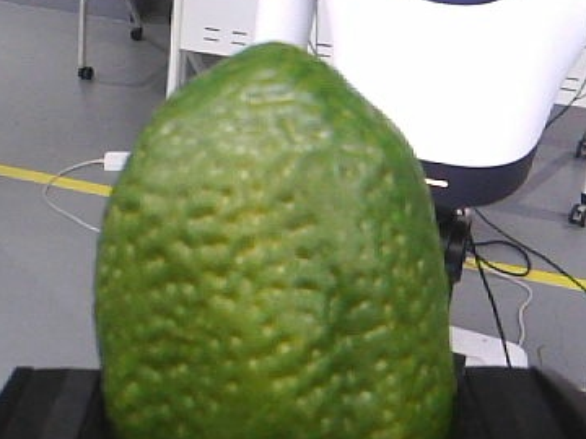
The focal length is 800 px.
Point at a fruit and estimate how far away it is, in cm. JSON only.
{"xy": [272, 304], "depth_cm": 10.2}
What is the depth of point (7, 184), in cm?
262.9
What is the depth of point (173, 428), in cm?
10.8
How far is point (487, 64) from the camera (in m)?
0.909
